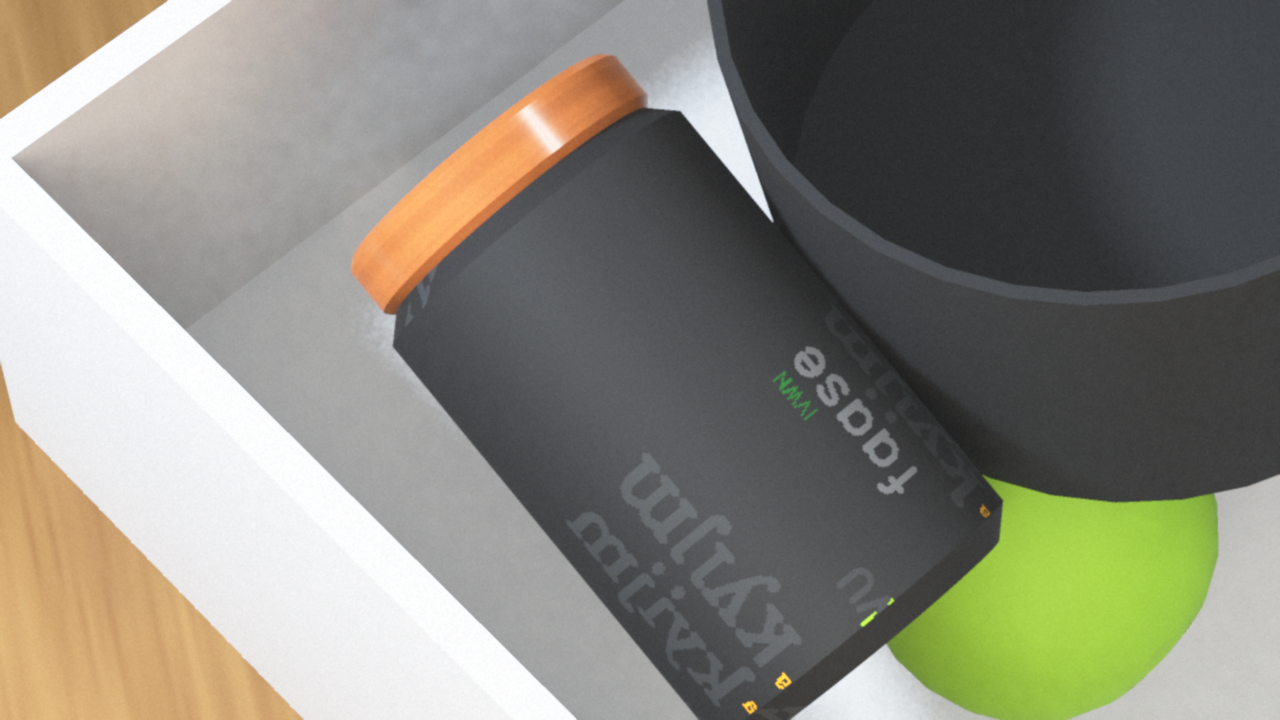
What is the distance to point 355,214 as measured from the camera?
942 mm

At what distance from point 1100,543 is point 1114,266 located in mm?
64

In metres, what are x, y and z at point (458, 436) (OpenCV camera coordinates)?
(-0.045, 0.019, 0.911)

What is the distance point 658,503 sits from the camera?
2.471 feet

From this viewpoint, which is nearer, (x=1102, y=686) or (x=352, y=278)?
(x=1102, y=686)

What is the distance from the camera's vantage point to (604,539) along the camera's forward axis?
763 millimetres

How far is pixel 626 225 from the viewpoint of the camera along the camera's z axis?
2.477ft

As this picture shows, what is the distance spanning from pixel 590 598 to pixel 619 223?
6.29 inches

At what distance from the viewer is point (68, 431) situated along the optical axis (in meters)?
0.878

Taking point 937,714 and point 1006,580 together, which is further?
point 937,714

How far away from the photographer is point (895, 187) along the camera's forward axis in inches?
33.47

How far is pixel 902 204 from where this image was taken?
0.848m

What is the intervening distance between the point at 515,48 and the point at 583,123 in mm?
192

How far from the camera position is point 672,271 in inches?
29.72

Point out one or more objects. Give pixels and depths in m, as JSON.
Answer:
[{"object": "jar", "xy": [675, 396], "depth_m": 0.750}]

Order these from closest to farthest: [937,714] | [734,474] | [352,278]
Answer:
[734,474] < [937,714] < [352,278]

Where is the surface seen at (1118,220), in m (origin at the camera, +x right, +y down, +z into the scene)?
(0.108, -0.032, 0.836)

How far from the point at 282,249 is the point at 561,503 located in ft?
0.626
